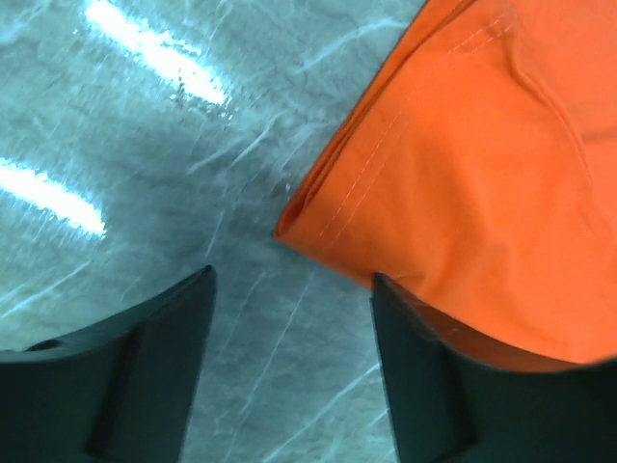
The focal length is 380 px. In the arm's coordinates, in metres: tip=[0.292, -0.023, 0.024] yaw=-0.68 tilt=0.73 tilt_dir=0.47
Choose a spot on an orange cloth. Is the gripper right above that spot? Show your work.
Orange cloth: at (464, 183)
Going straight down, the gripper lands at: (281, 267)
Gap right in the picture ≈ 0.089 m
Gap up in the picture ≈ 0.035 m
Picture right, in the arm's axes = (cos(yaw), sin(yaw)) = (cos(-0.68), sin(-0.68)) = (0.778, -0.629)
Picture up, in the arm's axes = (-sin(yaw), cos(yaw)) = (0.629, 0.778)
Move = gap right · picture right + gap up · picture up = 0.089 · (0.778, -0.629) + 0.035 · (0.629, 0.778) = (0.091, -0.029) m
New position = tip + move = (0.292, -0.023) + (0.091, -0.029) = (0.383, -0.052) m
Length of the move = √(0.091² + (-0.029)²) = 0.096 m
Lined up (within 0.02 m)? 0.096 ≥ 0.02, so no
